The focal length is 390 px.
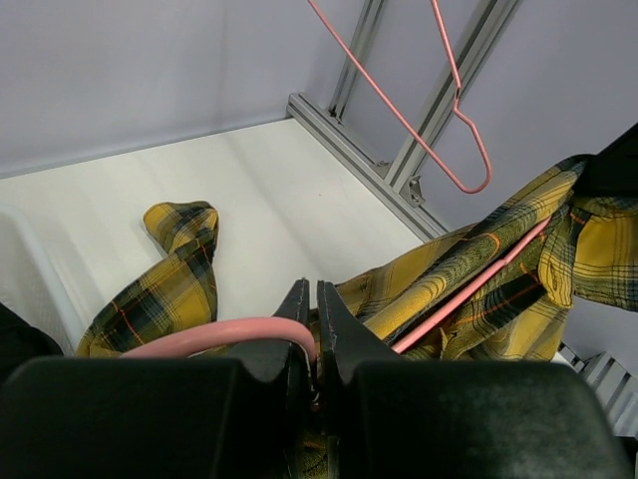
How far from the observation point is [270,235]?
2.032 feet

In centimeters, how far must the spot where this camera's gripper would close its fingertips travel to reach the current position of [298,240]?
48.1

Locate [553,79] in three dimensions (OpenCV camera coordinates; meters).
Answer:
(0.322, -0.226, 0.531)

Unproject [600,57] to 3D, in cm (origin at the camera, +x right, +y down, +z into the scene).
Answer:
(35.6, -23.6, 48.8)

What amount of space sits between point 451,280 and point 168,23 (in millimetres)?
576

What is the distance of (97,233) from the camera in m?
0.537

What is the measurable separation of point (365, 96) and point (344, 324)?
846mm

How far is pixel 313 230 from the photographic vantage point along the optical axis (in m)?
0.653

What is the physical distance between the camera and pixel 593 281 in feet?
0.818

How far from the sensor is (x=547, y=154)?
1.887ft

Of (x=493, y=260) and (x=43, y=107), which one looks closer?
(x=493, y=260)

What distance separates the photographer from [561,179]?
0.787 feet

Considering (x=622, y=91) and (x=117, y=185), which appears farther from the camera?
(x=117, y=185)

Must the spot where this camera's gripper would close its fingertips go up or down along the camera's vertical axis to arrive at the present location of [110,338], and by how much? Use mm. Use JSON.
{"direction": "down", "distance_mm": 70}

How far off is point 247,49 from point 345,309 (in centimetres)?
67.6

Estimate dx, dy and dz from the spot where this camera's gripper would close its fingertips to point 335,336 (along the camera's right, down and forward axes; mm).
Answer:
(5, 2, -59)

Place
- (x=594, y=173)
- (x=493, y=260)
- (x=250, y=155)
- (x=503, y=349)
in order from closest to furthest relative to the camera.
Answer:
(x=493, y=260), (x=594, y=173), (x=503, y=349), (x=250, y=155)

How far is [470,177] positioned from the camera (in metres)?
0.676

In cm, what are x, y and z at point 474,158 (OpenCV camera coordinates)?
(26.0, -14.4, 65.6)

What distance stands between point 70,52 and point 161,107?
16.0cm

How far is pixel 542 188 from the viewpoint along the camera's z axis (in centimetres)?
23.5

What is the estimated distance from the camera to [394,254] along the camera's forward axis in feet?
2.193

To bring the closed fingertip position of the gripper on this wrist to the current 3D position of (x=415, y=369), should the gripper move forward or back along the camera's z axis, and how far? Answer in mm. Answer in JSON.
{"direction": "back", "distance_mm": 109}

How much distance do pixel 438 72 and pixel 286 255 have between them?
0.424 metres

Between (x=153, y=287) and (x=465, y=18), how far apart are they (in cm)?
57.7

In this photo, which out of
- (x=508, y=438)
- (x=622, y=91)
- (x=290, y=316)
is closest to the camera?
(x=508, y=438)

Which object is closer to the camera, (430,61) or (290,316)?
(290,316)
